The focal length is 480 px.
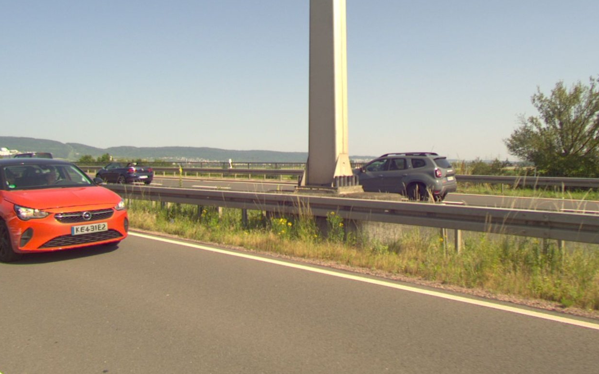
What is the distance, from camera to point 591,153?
21068 mm

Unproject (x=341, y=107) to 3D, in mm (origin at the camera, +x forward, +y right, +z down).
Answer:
(7907, 702, -1286)

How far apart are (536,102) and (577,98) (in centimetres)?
174

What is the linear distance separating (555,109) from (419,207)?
18.6 metres

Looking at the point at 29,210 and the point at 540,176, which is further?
the point at 540,176

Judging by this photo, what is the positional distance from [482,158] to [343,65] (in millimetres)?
8447

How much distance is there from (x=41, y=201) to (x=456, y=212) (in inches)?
268

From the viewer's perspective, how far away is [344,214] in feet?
23.5

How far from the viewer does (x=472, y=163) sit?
1438 centimetres

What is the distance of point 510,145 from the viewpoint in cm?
2348

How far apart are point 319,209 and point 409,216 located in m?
1.53

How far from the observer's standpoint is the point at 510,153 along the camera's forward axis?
81.8 ft

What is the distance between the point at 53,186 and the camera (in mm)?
9224

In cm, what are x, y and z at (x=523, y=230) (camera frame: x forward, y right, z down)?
(556, 257, 48)

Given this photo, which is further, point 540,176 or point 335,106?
point 540,176

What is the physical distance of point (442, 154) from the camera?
15.1 meters

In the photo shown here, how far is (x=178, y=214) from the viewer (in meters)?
10.1

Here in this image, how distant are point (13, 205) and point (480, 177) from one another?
11.7 m

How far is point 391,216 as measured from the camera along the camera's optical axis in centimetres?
670

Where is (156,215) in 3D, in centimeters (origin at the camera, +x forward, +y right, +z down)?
(1040, -305, 59)

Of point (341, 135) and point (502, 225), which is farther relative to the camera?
point (341, 135)

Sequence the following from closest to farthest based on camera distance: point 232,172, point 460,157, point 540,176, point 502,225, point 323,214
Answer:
point 502,225, point 323,214, point 460,157, point 540,176, point 232,172

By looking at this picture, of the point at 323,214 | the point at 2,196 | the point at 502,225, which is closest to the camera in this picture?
the point at 502,225
